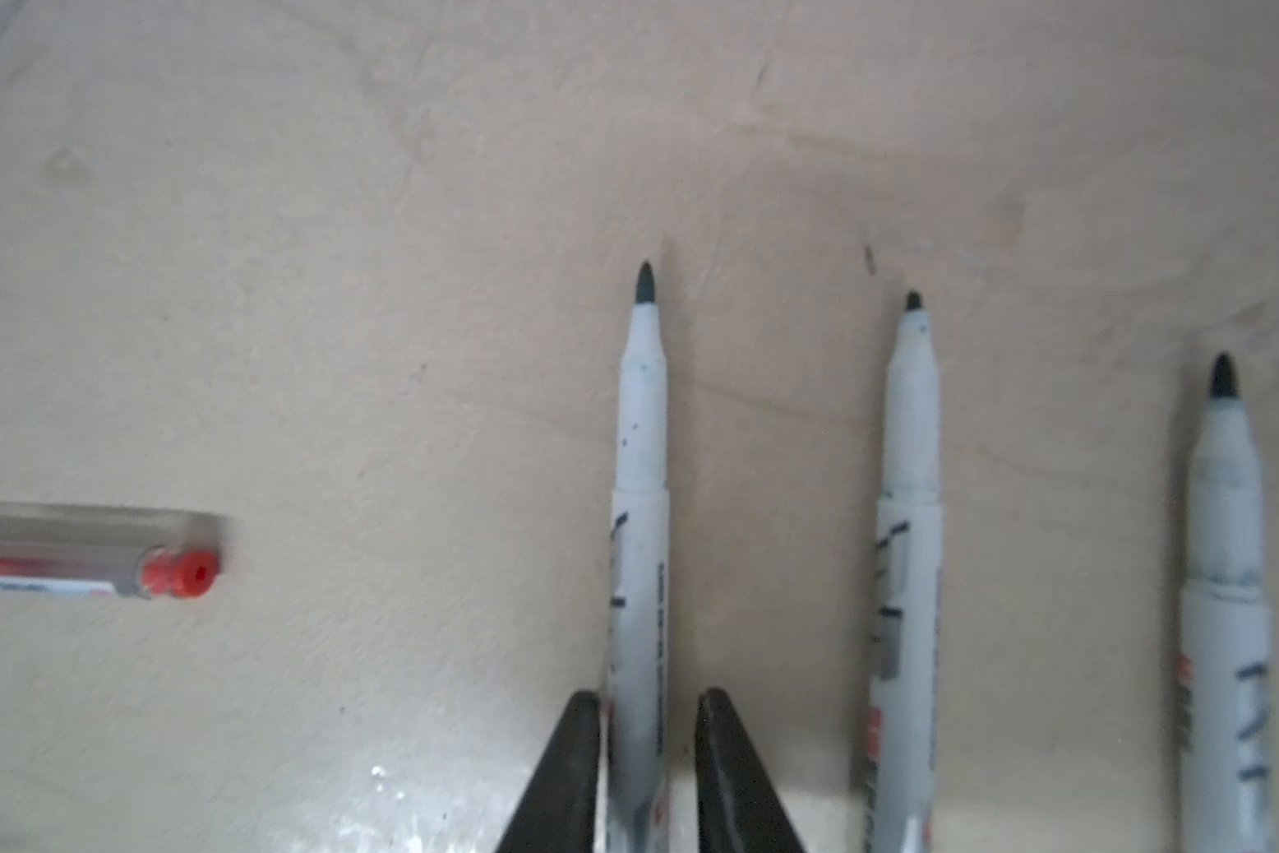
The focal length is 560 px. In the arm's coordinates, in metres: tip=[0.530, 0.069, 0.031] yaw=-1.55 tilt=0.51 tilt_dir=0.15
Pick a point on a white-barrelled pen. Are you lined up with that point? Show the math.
White-barrelled pen: at (1225, 621)
Going straight down, the gripper lands at: (651, 733)
Gap right in the picture ≈ 0.091 m
Gap up in the picture ≈ 0.021 m
Picture right, in the arm's axes = (cos(yaw), sin(yaw)) = (cos(-1.55), sin(-1.55)) = (0.021, -1.000)
Picture up, in the arm's axes = (-sin(yaw), cos(yaw)) = (1.000, 0.021)
Move = gap right · picture right + gap up · picture up = 0.091 · (0.021, -1.000) + 0.021 · (1.000, 0.021) = (0.023, -0.091) m
New position = tip + move = (0.530, 0.069) + (0.023, -0.091) = (0.553, -0.022) m
Length of the move = √(0.023² + (-0.091)²) = 0.094 m
Lined up (within 0.02 m)? 0.094 ≥ 0.02, so no
